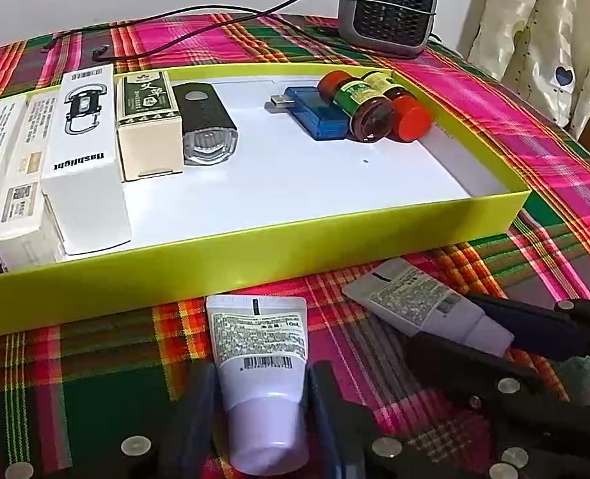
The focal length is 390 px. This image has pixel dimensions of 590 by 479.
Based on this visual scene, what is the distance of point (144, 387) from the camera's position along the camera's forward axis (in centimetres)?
11.8

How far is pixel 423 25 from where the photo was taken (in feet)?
1.361

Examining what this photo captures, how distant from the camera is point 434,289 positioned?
0.150 m

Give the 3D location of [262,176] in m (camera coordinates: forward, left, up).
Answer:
(0.203, 0.017, 0.033)

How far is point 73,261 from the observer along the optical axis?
0.109 m

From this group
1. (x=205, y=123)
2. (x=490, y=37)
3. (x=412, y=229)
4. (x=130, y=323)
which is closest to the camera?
(x=130, y=323)

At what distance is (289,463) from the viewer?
0.099 metres

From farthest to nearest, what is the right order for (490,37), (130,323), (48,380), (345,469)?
(490,37) > (130,323) > (48,380) > (345,469)

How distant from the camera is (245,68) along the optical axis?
239 mm

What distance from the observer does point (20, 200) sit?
0.398 feet

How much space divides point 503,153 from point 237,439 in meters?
0.303

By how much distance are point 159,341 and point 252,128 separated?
152 mm

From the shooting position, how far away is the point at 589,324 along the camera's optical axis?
0.114 meters

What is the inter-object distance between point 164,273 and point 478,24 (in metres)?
0.939

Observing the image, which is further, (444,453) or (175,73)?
(175,73)

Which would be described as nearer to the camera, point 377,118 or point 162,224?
point 162,224

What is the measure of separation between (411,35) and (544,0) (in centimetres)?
51.1

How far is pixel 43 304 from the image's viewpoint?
115 millimetres

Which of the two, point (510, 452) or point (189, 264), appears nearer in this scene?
point (510, 452)

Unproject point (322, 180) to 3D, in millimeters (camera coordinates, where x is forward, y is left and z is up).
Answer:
(209, -15, 32)

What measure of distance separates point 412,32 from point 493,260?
35.0 cm

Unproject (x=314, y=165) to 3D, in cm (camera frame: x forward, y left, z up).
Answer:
(21.8, -1.1, 4.1)

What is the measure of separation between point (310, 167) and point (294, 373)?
13.0cm
